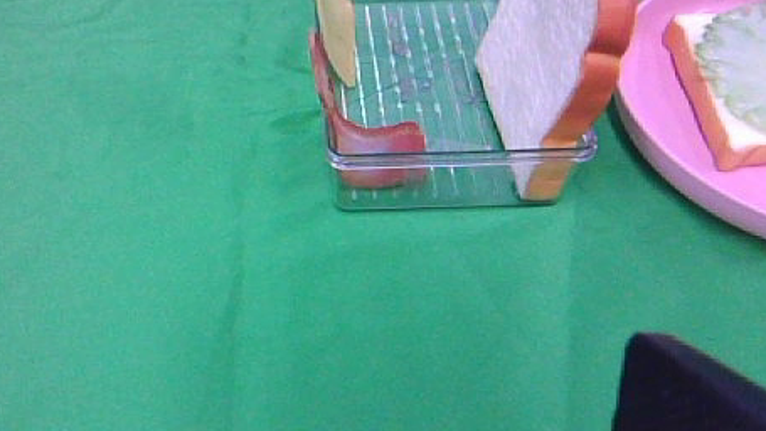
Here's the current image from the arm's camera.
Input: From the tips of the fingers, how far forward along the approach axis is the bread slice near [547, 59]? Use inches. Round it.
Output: 12 in.
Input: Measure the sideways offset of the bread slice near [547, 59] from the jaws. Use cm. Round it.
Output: Right 13 cm.
